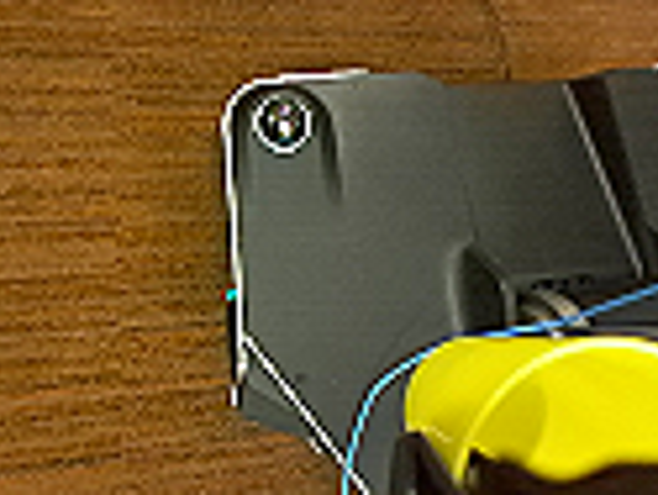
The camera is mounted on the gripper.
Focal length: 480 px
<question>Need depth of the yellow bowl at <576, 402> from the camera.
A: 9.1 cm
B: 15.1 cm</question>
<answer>B</answer>
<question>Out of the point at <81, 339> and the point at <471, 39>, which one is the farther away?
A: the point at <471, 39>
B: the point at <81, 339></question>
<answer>A</answer>
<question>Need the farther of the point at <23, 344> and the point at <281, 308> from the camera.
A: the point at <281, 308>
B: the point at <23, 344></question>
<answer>B</answer>
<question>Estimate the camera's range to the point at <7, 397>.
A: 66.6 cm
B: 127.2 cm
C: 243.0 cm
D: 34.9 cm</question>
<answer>A</answer>
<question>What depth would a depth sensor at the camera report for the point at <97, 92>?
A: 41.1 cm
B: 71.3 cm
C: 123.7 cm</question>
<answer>B</answer>
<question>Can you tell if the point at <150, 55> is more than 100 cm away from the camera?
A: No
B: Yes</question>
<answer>A</answer>
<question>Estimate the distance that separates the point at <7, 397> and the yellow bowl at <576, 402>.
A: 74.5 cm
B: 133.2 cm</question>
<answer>A</answer>
